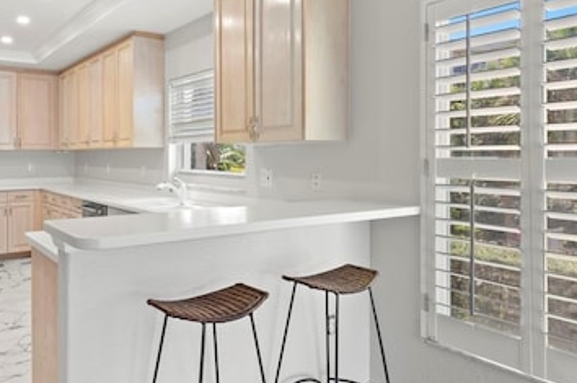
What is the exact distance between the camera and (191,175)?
14.3ft

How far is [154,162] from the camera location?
475cm

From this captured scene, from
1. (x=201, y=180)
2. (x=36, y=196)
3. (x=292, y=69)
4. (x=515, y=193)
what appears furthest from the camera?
(x=36, y=196)

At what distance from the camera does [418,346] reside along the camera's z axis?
2587 millimetres

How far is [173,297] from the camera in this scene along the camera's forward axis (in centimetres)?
197

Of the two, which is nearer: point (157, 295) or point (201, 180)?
point (157, 295)

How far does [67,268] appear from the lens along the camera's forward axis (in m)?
1.66

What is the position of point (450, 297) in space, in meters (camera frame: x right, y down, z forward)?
(0.70, 0.47, 2.42)

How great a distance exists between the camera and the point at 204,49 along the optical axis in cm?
393

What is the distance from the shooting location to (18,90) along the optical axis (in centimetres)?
568

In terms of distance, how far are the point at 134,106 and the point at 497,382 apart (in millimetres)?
3393

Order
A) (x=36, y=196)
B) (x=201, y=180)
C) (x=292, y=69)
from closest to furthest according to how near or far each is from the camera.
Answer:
(x=292, y=69)
(x=201, y=180)
(x=36, y=196)

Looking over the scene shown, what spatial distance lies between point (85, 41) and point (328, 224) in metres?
3.40

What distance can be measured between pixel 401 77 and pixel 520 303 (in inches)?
44.3

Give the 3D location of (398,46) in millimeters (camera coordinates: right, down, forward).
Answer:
(536, -741, 2533)

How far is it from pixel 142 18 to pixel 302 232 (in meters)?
2.46

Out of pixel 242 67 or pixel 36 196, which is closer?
pixel 242 67

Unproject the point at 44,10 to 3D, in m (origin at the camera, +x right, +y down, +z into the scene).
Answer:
(-2.11, -1.57, 3.80)

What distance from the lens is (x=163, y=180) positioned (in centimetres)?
458

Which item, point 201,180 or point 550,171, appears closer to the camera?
point 550,171

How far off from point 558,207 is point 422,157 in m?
0.59

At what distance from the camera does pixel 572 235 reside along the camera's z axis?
2002 mm

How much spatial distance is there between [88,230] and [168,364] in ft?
2.33
